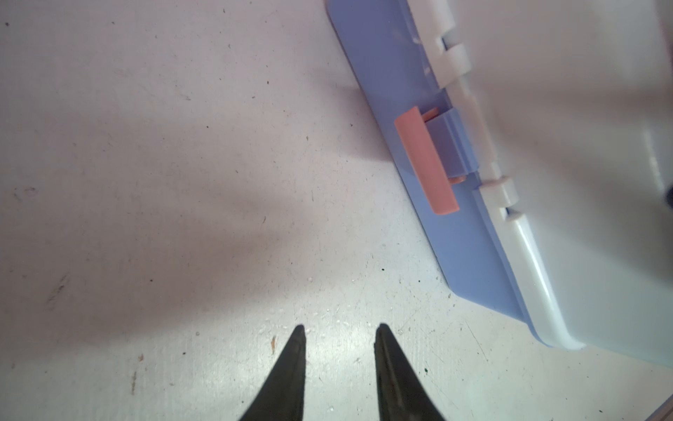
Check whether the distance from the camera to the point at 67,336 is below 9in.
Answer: Yes
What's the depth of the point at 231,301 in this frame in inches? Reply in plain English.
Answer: About 5in from the camera.
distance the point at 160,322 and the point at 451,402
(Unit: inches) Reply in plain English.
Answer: Best guess: 9in.
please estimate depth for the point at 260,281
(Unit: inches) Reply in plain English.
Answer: I'd say 6in.
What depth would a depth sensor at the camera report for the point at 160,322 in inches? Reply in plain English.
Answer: That's 5in.
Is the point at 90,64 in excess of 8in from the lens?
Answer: No
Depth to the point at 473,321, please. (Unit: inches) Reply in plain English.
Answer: It's roughly 8in from the lens.
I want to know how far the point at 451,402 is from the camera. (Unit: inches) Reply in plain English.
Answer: Estimated at 8in.
